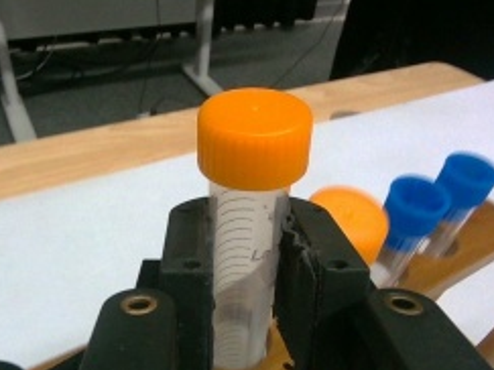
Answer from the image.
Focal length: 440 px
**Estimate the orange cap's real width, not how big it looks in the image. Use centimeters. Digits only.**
1.8

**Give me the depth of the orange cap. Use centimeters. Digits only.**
6.6

